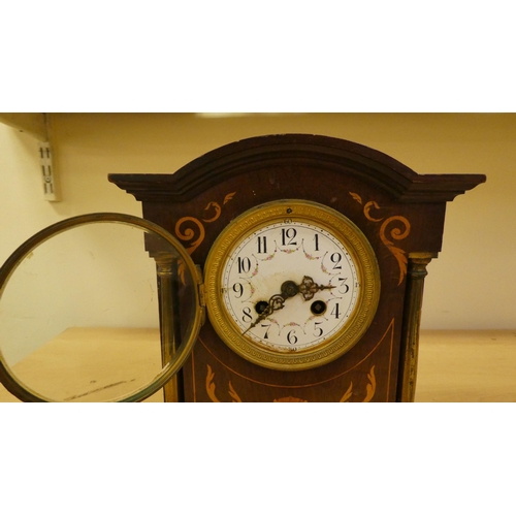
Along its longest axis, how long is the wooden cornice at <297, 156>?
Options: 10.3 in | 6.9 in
10.3 in
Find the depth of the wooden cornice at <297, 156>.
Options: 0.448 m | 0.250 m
0.448 m
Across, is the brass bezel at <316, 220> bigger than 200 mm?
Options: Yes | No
No
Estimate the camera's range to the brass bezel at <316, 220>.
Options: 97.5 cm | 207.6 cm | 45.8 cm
45.8 cm
